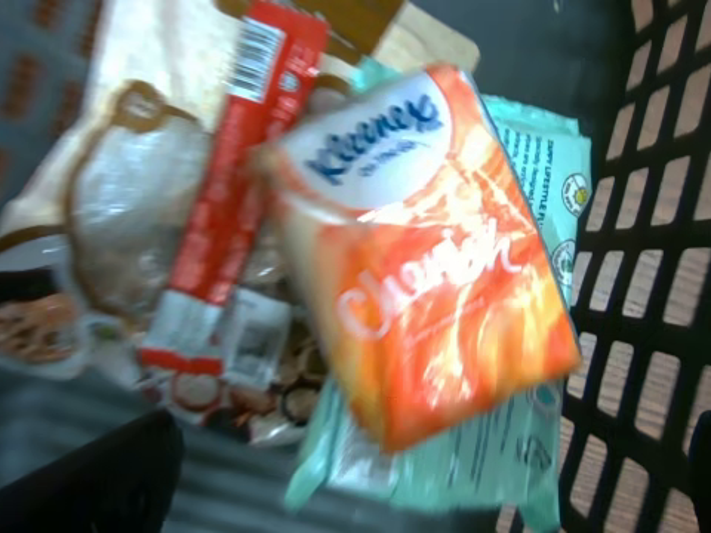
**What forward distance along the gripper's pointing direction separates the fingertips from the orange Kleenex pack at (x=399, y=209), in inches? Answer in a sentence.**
In the gripper's forward direction, the gap from the tips to the orange Kleenex pack at (x=399, y=209) measures 1.0 inches.

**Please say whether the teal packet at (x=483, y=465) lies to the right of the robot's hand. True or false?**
True

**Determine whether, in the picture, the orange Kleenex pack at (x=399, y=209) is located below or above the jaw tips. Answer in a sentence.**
The orange Kleenex pack at (x=399, y=209) appears above the jaw tips in the picture.

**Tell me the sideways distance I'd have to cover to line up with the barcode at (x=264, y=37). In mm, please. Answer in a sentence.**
The horizontal offset in the image from the tool tip to the barcode at (x=264, y=37) is 67 millimetres left.

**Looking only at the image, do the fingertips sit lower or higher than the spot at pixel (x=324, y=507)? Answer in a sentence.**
The fingertips are higher in the image.

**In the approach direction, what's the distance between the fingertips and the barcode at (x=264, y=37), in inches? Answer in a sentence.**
Looking down the gripper's axis, the fingertips are behind the barcode at (x=264, y=37) by 5.8 inches.

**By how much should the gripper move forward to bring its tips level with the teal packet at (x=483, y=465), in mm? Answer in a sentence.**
The approach depth from the fingertips to the teal packet at (x=483, y=465) is about 30 millimetres.

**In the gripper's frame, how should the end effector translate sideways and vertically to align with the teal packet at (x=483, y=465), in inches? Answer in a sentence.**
To center the teal packet at (x=483, y=465) on the tool axis, the gripper moves 0.7 inches right and 1.6 inches down.

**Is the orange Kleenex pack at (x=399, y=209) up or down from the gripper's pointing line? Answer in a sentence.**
To aim directly at the orange Kleenex pack at (x=399, y=209), the end effector must shift, in its own frame, up.

